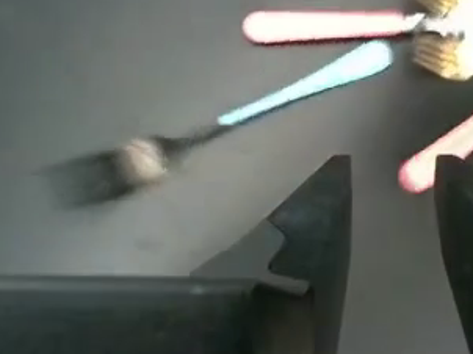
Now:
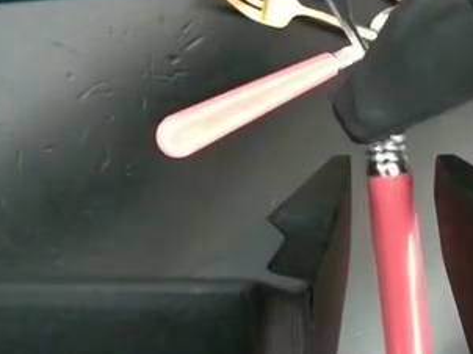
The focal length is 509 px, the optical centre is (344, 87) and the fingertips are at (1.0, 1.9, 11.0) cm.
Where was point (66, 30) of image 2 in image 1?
[332, 112]
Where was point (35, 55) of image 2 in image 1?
[316, 133]
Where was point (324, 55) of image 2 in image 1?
out of view
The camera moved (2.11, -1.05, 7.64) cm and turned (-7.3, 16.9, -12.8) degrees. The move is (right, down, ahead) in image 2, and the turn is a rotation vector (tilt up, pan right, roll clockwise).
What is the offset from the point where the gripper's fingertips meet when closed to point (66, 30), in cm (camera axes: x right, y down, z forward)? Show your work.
In image 1: (332, 112)
Lens distortion: small
Corrected for the turn = (332, 112) rotated by (7.3, -16.9, 12.8) degrees = (179, 26)
Parallax in x = 179 - 66 = 113 px
Pixels from centre = 179 - 344 = -165 px
Depth = (focal length * move right - pixels from centre * move ahead) / parallax = (509 * 2.11 - (-165) * 7.64) / 113 = (1073.99 - (-1260.6)) / 113 = 2334.59 / 113 = 20.7 cm
Right of the camera = (x - centre x) * depth / focal length = (66 - 344) * 20.7 / 509 = -11.3 cm
Down from the camera = (y - centre y) * depth / focal length = (30 - 87) * 20.7 / 509 = -2.3 cm
From the fingertips = (right, down, depth) - fingertips = (-11.3, -2.3, 20.7) - (1.0, 1.9, 11.0) = (-12.3, -4.2, 9.7) cm
Between the fingers? no
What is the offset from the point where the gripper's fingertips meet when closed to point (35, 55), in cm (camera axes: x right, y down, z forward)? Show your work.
In image 1: (316, 133)
Lens distortion: small
Corrected for the turn = (316, 133) rotated by (7.3, -16.9, 12.8) degrees = (157, 44)
Parallax in x = 157 - 35 = 122 px
Pixels from centre = 157 - 344 = -187 px
Depth = (focal length * move right - pixels from centre * move ahead) / parallax = (509 * 2.11 - (-187) * 7.64) / 122 = (1073.99 - (-1428.68)) / 122 = 2502.67 / 122 = 20.5 cm
Right of the camera ~ -12.6 cm
Down from the camera ~ -1.3 cm
From the fingertips = (right, down, depth) - fingertips = (-12.6, -1.3, 20.5) - (1.0, 1.9, 11.0) = (-13.6, -3.2, 9.5) cm
Between the fingers? no
